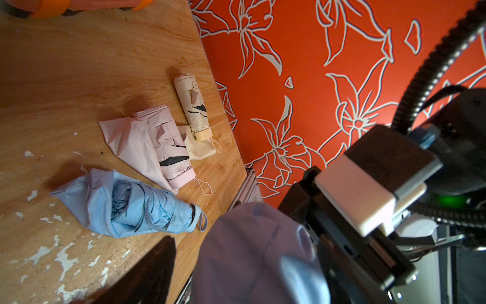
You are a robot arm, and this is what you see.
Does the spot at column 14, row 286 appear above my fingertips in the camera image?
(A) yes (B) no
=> B
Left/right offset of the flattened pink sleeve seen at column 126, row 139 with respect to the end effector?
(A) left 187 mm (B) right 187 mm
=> A
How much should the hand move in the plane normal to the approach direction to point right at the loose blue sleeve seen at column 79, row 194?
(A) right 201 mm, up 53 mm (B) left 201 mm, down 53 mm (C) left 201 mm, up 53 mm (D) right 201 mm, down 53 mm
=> B
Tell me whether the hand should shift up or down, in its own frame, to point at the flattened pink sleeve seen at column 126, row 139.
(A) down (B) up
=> A
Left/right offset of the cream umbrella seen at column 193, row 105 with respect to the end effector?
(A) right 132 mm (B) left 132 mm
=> B
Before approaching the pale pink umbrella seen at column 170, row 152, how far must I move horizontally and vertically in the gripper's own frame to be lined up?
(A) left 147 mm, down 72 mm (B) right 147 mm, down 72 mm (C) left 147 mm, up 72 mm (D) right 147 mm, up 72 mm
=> A
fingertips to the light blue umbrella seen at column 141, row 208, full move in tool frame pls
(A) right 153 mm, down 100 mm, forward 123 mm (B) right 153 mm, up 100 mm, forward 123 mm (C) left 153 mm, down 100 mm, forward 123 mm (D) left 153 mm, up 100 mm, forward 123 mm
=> C
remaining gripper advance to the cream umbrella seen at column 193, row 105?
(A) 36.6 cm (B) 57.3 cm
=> A
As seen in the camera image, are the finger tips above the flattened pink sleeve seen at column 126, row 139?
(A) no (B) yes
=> A
